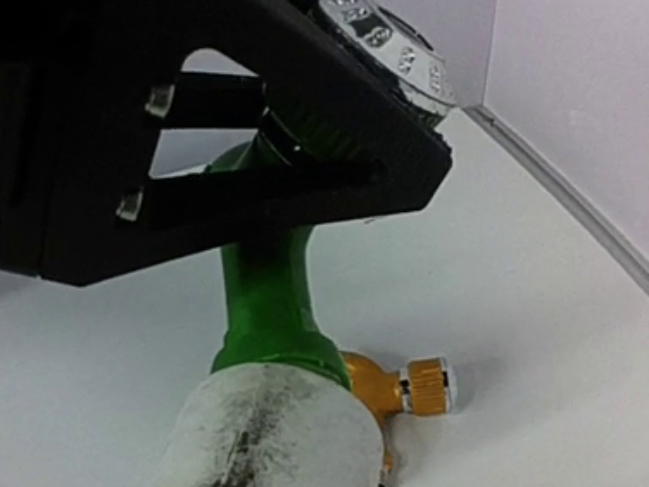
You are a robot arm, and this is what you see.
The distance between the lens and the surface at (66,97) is 8.0 cm.
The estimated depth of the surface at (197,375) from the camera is 42.5 cm.
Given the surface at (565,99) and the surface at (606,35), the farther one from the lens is the surface at (565,99).
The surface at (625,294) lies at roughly 47.7 cm from the camera.
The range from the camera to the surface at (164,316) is 46.7 cm.
